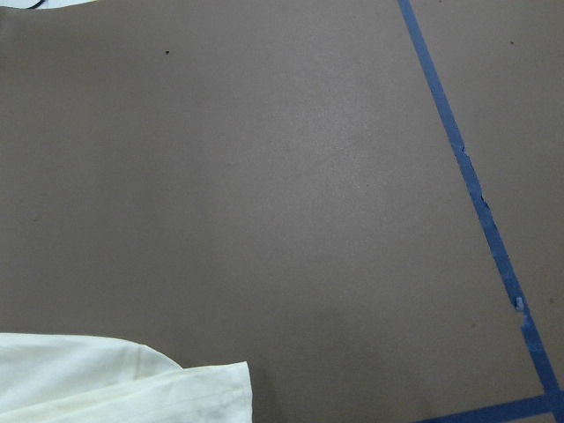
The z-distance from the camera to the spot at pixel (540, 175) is 30 cm.
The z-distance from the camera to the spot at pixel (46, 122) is 34 cm.
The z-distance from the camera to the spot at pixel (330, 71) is 34 cm.
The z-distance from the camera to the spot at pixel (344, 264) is 28 cm.
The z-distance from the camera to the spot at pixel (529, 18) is 35 cm.
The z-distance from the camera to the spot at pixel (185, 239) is 30 cm.
